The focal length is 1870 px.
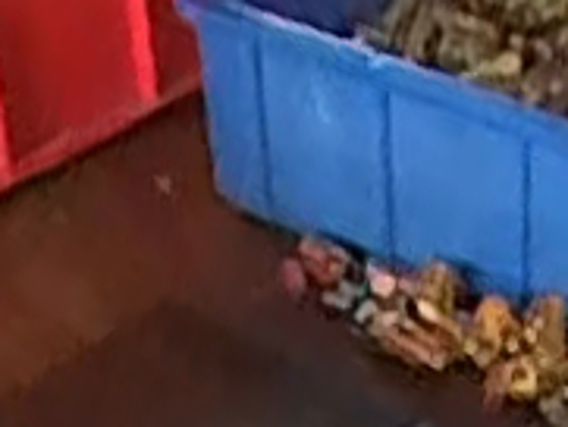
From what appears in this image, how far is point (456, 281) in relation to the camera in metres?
0.581

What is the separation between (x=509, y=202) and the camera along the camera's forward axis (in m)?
0.555

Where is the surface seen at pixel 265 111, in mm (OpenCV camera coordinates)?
(-6, -34, 625)

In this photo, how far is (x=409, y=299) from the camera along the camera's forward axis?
58.6 cm

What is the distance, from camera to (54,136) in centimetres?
71.1

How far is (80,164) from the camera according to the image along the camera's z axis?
67.9 centimetres

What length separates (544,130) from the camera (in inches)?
20.83

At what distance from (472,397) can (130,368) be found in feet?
0.338

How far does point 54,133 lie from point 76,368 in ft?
0.544

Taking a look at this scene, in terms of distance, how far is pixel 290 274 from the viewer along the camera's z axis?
0.621 meters

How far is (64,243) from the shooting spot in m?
0.652

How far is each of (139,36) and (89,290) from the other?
0.410 feet

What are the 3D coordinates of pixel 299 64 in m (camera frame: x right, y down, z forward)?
(0.005, -0.048, 0.600)

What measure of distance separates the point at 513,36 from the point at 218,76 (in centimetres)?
11.4

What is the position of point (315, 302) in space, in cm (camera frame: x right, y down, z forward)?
(1.0, 2.9, 61.6)

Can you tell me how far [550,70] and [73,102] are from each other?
0.593ft

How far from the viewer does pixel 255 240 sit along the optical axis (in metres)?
0.644
